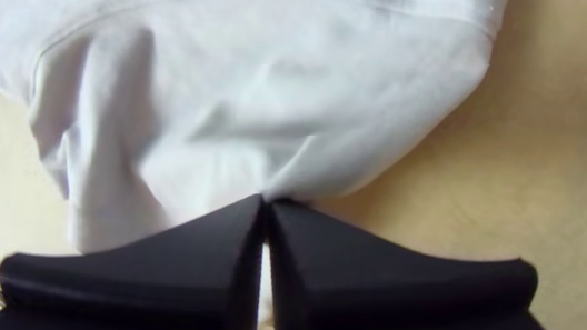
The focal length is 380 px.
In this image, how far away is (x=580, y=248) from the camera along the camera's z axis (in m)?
0.130

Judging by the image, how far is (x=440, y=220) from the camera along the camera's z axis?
14.1 centimetres

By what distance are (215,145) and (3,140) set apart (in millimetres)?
165

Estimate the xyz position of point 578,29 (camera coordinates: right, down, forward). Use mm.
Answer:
(107, -44, 105)

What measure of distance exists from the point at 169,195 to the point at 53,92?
2.77 inches

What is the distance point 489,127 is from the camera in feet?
0.413

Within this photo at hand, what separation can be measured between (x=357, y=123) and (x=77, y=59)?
0.120 metres

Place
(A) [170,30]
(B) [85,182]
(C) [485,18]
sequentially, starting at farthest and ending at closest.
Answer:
1. (B) [85,182]
2. (A) [170,30]
3. (C) [485,18]

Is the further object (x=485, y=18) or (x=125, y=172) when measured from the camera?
(x=125, y=172)

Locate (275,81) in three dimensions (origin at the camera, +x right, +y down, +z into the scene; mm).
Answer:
(-6, -29, 131)

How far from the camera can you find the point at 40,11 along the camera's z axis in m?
0.154

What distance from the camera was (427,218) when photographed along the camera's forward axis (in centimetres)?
14.3

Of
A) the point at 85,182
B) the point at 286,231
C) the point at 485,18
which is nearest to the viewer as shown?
the point at 286,231

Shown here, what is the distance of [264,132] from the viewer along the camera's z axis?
0.446ft

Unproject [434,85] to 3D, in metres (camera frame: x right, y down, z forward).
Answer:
(0.045, -0.024, 0.115)

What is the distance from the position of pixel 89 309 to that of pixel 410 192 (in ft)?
0.405

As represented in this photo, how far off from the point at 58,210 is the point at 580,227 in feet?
0.882

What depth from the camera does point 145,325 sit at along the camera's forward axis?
0.128 ft

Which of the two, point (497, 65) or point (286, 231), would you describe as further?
point (497, 65)

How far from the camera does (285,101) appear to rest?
131 mm

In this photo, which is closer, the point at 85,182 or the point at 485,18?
the point at 485,18

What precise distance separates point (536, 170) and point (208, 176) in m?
0.128

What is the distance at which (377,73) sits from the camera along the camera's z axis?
0.120 m
